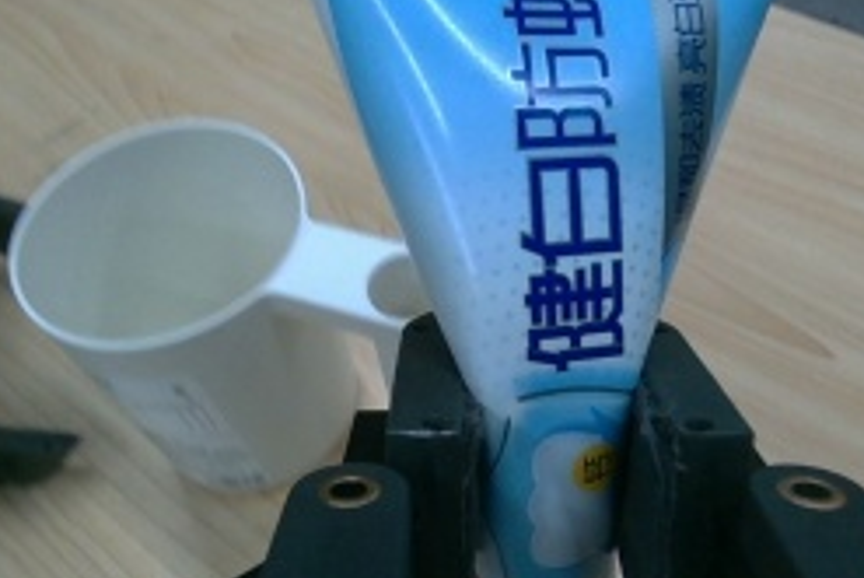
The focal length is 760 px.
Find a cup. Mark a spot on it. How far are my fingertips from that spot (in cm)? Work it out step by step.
Where the fingertips would meet: at (527, 366), depth ≈ 11.2 cm
Cup: at (197, 292), depth ≈ 24.6 cm
Ahead = object depth − fingertip depth = 24.6 − 11.2 = 13.4 cm
Right of the fingertips ≈ -9.6 cm
Down from the fingertips ≈ -1.6 cm
Straight-line distance = √(ahead² + right² + down²) = √(13.4² + (-9.6)² + (-1.6)²) = 16.6 cm
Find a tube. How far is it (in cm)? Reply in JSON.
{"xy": [543, 26], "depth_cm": 7.2}
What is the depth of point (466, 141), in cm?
7.3
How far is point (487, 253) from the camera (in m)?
0.076
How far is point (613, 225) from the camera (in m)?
0.076
